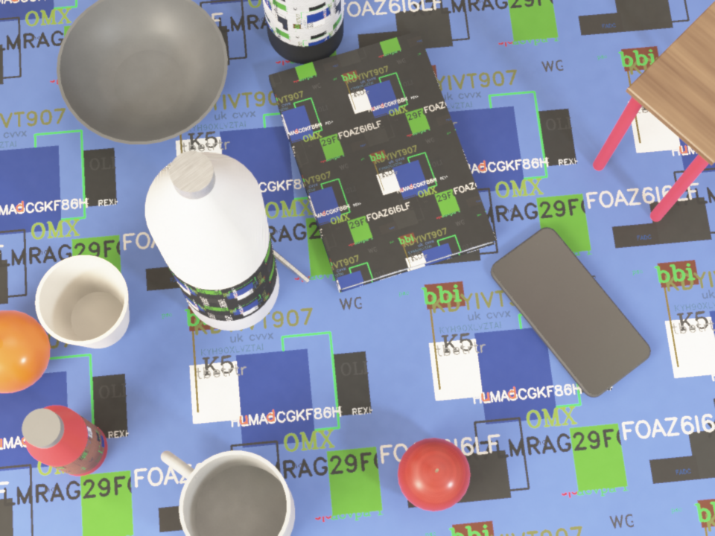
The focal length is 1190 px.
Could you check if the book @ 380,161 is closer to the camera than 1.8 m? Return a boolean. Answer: true
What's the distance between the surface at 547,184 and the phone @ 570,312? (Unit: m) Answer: ~0.128 m
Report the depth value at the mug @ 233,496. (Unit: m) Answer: ~1.059 m
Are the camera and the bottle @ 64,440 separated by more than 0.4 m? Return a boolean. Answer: true
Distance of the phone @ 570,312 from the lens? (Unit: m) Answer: ~1.103 m
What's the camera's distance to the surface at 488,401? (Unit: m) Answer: ~1.088 m
